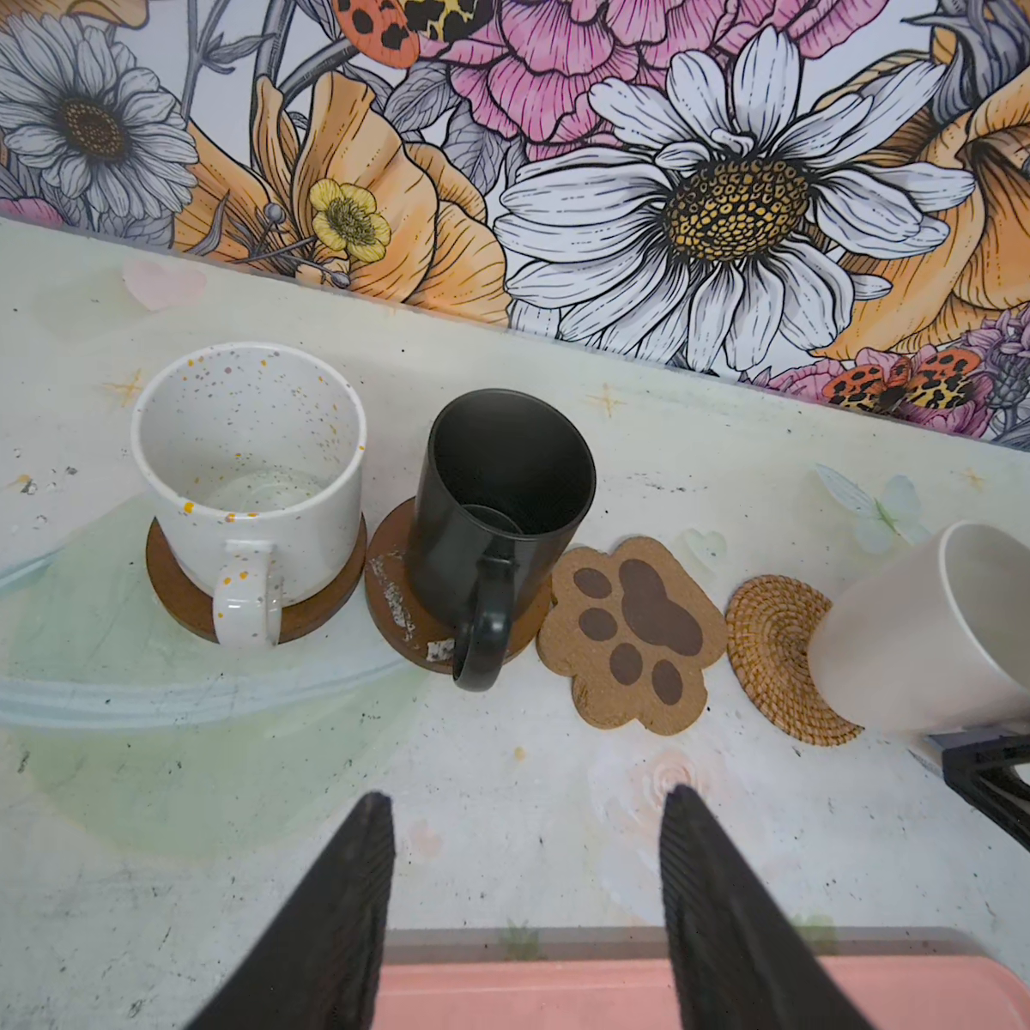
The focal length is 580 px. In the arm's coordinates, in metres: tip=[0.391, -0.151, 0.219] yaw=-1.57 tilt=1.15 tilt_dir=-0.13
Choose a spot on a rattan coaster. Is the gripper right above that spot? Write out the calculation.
Rattan coaster: pixel (771, 659)
Where the gripper would land: (395, 928)
Error right in the image ≈ 0.218 m
Error up in the image ≈ 0.133 m
Image right, in the arm's axes = (cos(yaw), sin(yaw)) = (cos(-1.57), sin(-1.57)) = (0.001, -1.000)
Image up, in the arm's axes = (-sin(yaw), cos(yaw)) = (1.000, 0.001)
Move = error right * image right + error up * image up = 0.218 * (0.001, -1.000) + 0.133 * (1.000, 0.001) = (0.133, -0.218) m
Target = tip + move = (0.391, -0.151) + (0.133, -0.218) = (0.524, -0.369) m
Length of the move = sqrt(0.133^2 + (-0.218)^2) = 0.255 m
Lined up (within 0.02 m)? 0.255 >= 0.02, so no
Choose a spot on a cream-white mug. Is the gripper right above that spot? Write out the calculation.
Cream-white mug: pixel (948, 642)
Where the gripper would land: (395, 928)
Error right in the image ≈ 0.217 m
Error up in the image ≈ 0.091 m
Image right, in the arm's axes = (cos(yaw), sin(yaw)) = (cos(-1.57), sin(-1.57)) = (0.001, -1.000)
Image up, in the arm's axes = (-sin(yaw), cos(yaw)) = (1.000, 0.001)
Move = error right * image right + error up * image up = 0.217 * (0.001, -1.000) + 0.091 * (1.000, 0.001) = (0.091, -0.217) m
Target = tip + move = (0.391, -0.151) + (0.091, -0.217) = (0.482, -0.368) m
Length of the move = sqrt(0.091^2 + (-0.217)^2) = 0.235 m
Lined up (within 0.02 m)? 0.235 >= 0.02, so no
